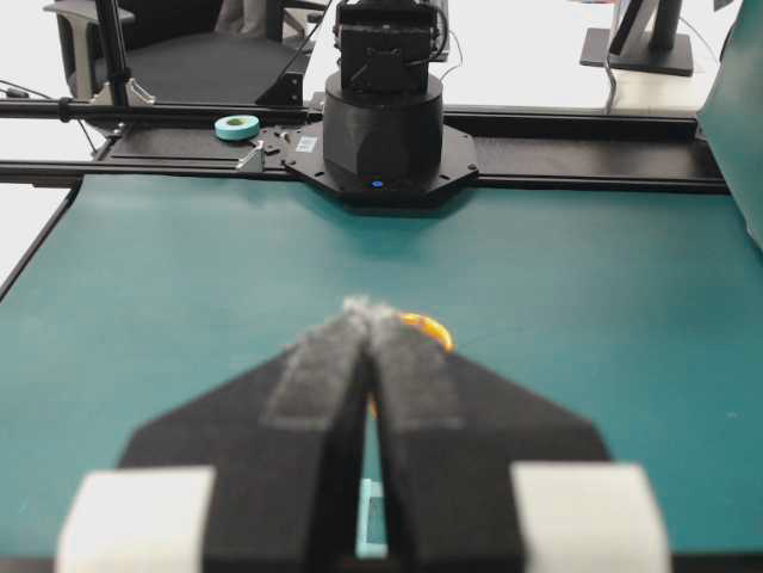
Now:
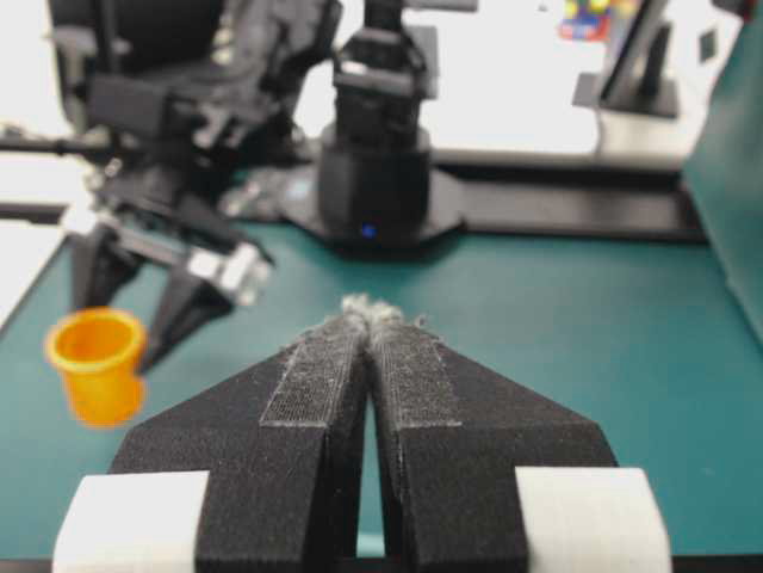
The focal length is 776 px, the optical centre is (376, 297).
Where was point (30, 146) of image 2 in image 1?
[32, 107]
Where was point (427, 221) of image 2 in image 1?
[438, 174]
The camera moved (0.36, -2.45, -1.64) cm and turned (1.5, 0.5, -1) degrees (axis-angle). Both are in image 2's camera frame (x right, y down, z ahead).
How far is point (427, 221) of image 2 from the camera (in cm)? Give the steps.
Same point in image 1: (438, 174)
Lens distortion: small
Corrected for the turn = (438, 174) rotated by (-1.5, -0.5, 1) degrees = (433, 196)
Parallax in y = 196 − 221 = -25 px
Pixels from centre = 196 − 297 = -101 px
Depth = (focal length × move down − pixels from centre × move ahead) ÷ parallax = (776 × (-2.45) − (-101) × (-1.64)) ÷ (-25) = (-1901.2 − 165.64) ÷ (-25) = -2066.84 ÷ (-25) = 82.7 cm
